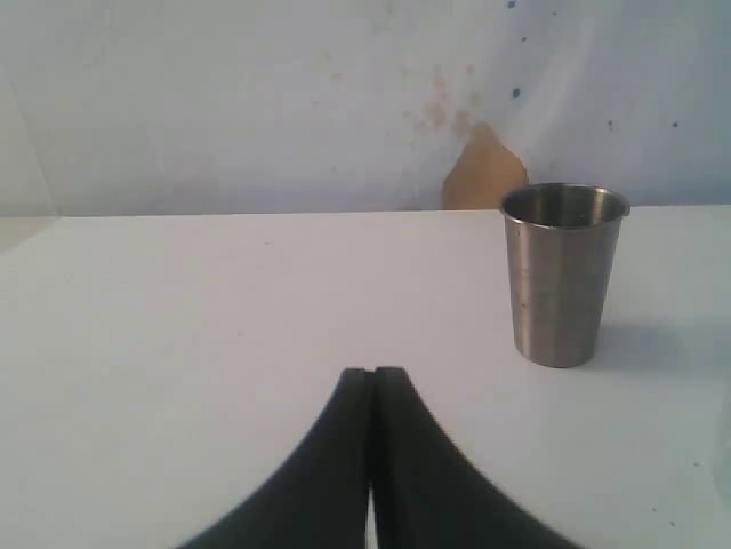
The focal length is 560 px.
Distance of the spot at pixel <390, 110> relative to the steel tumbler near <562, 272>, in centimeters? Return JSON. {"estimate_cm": 39.5}
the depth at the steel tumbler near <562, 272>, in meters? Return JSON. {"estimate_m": 0.387}
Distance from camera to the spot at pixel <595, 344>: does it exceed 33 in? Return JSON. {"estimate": false}
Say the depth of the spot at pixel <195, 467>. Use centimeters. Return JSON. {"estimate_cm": 36.5}
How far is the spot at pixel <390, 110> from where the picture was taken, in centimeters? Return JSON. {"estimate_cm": 71.6}
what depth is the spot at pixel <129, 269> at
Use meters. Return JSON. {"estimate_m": 0.637}
